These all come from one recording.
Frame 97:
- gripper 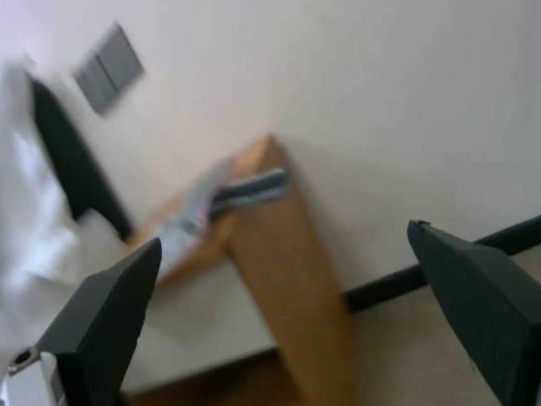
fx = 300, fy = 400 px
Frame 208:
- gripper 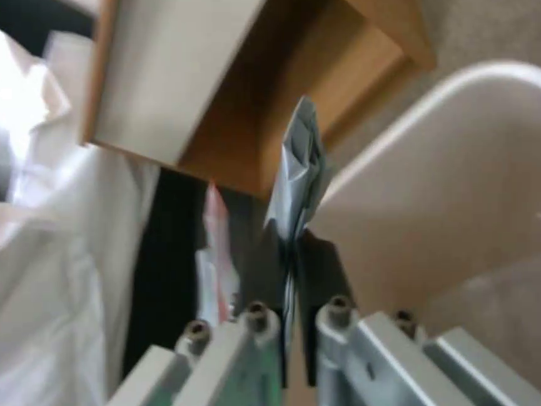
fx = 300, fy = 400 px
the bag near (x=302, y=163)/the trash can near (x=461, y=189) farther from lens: trash can
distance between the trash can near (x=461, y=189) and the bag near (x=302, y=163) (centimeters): 17
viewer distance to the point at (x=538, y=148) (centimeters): 19
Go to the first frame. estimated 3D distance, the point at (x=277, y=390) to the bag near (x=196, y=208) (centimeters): 42
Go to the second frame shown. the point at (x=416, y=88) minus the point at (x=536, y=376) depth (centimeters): 16
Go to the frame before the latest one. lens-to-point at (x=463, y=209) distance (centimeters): 67
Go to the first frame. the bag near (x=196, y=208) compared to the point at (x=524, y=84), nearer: bag near (x=196, y=208)
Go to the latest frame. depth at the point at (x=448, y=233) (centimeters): 28
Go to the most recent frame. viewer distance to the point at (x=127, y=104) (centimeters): 45
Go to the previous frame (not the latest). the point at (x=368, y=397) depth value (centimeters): 65
